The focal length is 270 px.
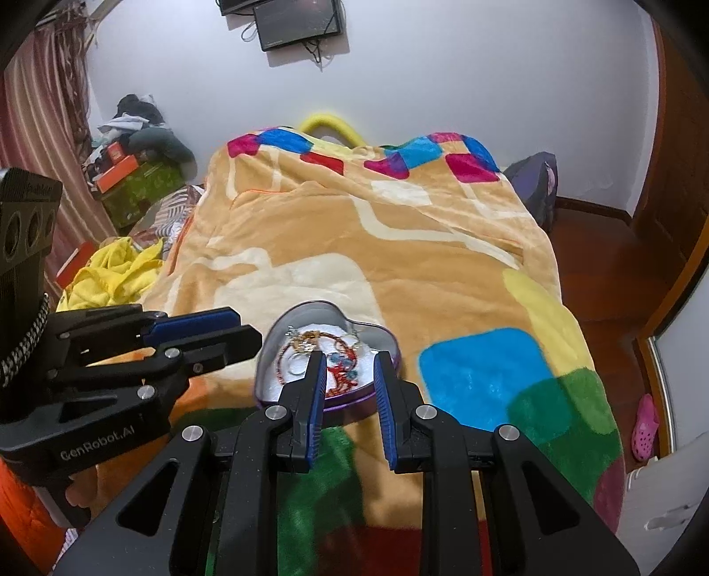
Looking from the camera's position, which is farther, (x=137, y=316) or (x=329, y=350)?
(x=329, y=350)

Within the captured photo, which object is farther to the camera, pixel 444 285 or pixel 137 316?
pixel 444 285

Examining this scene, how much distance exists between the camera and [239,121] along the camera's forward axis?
4.100 ft

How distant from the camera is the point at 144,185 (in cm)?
121.7

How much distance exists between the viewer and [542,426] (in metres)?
0.137

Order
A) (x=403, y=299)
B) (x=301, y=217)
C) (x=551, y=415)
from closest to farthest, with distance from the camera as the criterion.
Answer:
1. (x=551, y=415)
2. (x=403, y=299)
3. (x=301, y=217)

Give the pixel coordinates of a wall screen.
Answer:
(296, 22)

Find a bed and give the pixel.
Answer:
[398,248]

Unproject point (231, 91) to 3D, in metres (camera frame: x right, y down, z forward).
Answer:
(-0.623, -1.105, 1.109)

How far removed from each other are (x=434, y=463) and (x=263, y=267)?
11.10 inches

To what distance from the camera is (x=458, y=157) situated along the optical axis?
21.72 inches

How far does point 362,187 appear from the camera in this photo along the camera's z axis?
52.0 centimetres

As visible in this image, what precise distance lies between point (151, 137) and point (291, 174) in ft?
4.480

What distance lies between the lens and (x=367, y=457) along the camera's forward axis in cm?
14.3

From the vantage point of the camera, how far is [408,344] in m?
0.209

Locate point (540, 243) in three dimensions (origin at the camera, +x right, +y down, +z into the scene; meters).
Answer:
(0.338, -0.086, 0.382)

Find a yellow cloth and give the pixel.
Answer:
(114,274)

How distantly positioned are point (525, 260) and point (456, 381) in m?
0.308

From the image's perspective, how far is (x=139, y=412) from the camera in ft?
0.212

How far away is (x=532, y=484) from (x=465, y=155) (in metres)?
0.674
